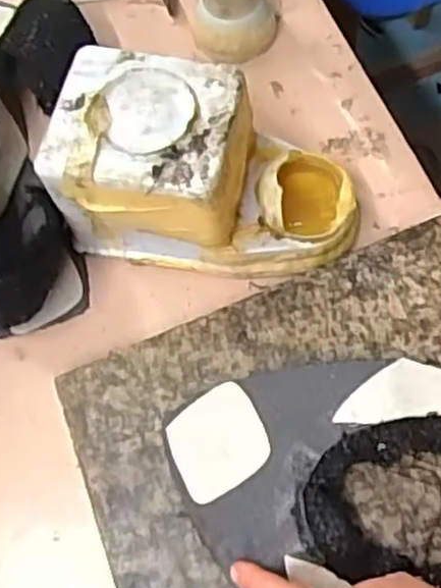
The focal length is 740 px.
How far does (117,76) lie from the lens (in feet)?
1.547

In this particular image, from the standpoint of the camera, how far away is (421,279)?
512 mm

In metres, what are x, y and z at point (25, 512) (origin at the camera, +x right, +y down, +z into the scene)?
(-0.120, 0.135, 0.507)

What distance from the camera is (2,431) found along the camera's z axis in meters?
0.528

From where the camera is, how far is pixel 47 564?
1.628ft

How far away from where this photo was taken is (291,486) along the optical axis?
470mm

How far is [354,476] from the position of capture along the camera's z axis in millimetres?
473

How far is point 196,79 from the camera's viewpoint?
1.541 feet

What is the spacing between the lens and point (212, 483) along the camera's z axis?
1.560ft

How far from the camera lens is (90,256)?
0.560 meters

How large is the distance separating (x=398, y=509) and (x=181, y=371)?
16.3cm

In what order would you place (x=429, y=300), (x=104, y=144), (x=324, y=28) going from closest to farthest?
(x=104, y=144) → (x=429, y=300) → (x=324, y=28)

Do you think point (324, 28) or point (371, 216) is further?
point (324, 28)

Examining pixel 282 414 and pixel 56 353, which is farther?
pixel 56 353

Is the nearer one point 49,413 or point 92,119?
point 92,119

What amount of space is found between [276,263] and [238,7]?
0.710 ft

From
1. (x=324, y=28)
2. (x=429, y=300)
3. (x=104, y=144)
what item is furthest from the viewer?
(x=324, y=28)

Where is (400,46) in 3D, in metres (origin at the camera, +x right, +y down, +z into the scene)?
(0.379, -0.521, 1.474)

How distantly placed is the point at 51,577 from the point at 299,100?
387 mm

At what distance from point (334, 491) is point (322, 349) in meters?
0.095

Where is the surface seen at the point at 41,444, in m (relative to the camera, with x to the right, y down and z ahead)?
(-0.116, 0.097, 0.522)

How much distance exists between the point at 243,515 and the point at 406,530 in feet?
0.325

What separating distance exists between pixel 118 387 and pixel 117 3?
0.348m
